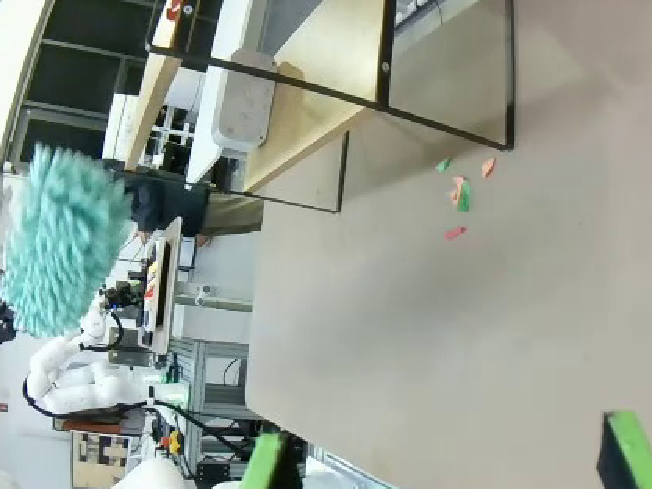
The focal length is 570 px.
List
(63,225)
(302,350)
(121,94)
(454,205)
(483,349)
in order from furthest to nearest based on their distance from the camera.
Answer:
1. (121,94)
2. (302,350)
3. (454,205)
4. (483,349)
5. (63,225)

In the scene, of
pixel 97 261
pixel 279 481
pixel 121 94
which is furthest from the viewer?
pixel 121 94

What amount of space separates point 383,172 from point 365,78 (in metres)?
0.29

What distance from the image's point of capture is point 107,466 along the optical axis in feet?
9.72

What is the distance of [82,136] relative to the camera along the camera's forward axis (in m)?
4.79

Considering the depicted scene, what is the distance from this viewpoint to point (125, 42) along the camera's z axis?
4.78m

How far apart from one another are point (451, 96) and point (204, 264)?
3319 millimetres

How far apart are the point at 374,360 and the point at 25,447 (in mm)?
5583

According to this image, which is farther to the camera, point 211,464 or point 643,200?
point 211,464

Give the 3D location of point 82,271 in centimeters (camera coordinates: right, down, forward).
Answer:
(-23.0, 2.3, 49.6)

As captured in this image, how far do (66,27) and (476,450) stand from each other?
5.28m

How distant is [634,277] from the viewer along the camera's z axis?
39.0 cm

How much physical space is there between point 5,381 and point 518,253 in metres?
5.66

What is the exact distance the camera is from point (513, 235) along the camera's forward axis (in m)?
0.53

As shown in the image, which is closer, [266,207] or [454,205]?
[454,205]

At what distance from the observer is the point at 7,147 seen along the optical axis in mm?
4543

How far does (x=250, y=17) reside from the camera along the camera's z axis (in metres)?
1.82

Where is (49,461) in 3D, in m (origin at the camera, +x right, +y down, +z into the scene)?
(-2.897, 2.167, 5.010)

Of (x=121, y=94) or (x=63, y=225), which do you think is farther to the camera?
(x=121, y=94)

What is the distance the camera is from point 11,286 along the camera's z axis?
0.53m

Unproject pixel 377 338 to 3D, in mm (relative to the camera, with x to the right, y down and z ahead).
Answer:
(68, 124, 737)

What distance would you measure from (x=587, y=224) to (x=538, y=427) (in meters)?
0.18

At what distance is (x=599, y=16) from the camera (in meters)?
0.46
